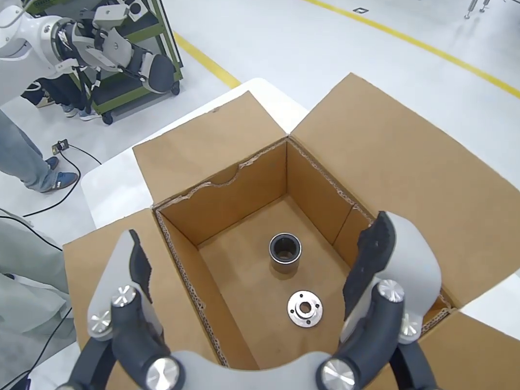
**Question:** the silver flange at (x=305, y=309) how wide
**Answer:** around 2.2 inches

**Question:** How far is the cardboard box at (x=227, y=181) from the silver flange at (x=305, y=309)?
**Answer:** around 9.6 inches

